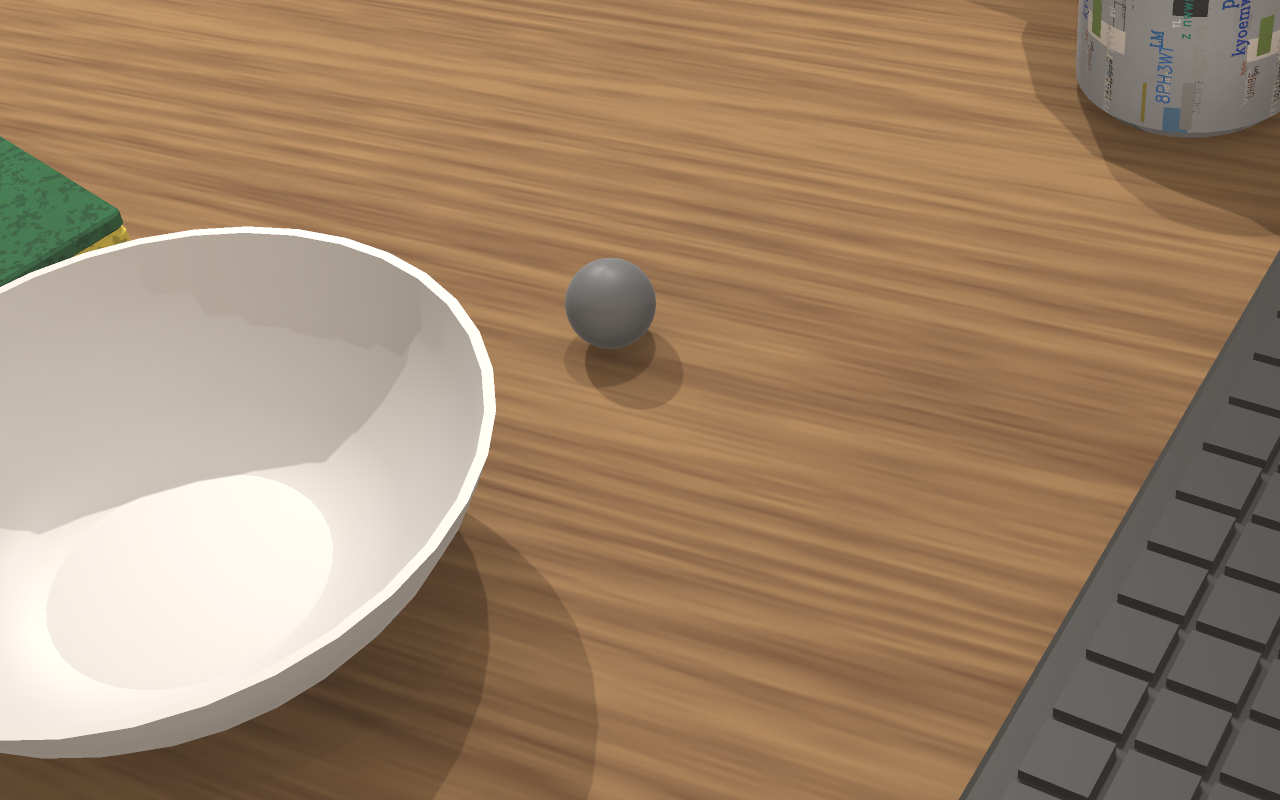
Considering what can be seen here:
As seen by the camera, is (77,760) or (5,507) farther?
(5,507)

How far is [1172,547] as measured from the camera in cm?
44.4

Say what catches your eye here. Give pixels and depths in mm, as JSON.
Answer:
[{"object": "bowl", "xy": [219, 476], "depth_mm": 523}]

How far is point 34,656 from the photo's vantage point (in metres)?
0.479

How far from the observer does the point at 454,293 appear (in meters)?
0.580

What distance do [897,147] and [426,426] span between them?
202mm

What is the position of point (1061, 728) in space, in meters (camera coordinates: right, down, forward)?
(0.093, 0.073, 0.409)

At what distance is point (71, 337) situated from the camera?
0.529 metres

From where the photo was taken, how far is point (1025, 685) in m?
0.425

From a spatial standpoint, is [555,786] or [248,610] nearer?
[555,786]

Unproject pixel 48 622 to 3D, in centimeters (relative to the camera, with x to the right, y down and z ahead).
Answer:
(-15.6, 5.9, 48.9)

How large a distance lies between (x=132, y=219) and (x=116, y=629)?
0.639 ft

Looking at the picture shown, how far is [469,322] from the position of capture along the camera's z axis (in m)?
0.484

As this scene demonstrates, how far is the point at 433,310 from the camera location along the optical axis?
0.497 meters

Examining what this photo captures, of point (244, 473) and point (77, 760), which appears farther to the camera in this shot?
point (244, 473)

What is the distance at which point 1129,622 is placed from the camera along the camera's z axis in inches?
16.89

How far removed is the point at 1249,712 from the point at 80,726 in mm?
255

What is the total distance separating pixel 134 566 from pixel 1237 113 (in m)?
0.360
